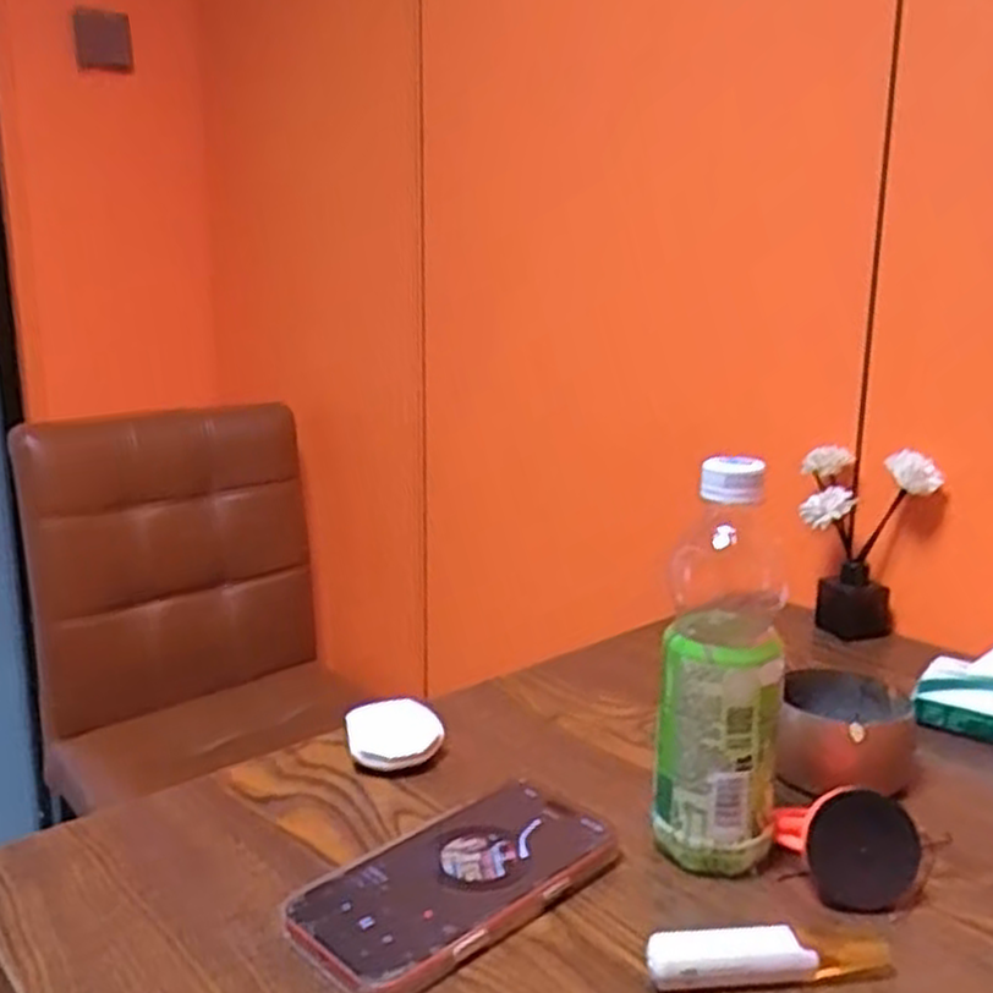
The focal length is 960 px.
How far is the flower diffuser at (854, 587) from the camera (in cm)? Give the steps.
Edges: (842, 447), (843, 641)
Real span ≈ 16.7 cm
Span in the image = √((843 - 842)² + (641 - 447)²) = 194 px
Depth = focal length × real span / span in the image = 960 × 16.7 / 194 = 82.6 cm
